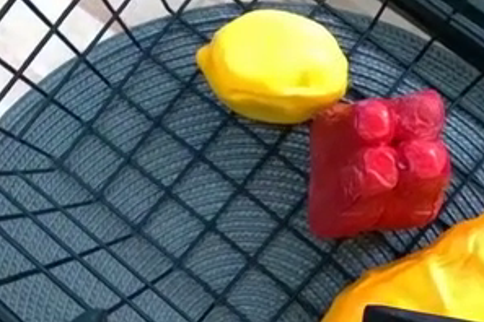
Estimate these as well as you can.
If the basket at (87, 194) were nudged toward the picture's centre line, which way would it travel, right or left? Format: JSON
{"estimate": "right"}
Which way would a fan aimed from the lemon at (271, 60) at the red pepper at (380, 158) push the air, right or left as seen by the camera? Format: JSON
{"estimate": "right"}
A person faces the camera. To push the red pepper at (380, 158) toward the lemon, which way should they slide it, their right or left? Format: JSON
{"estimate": "right"}
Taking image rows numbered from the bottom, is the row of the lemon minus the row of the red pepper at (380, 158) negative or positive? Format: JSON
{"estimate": "positive"}
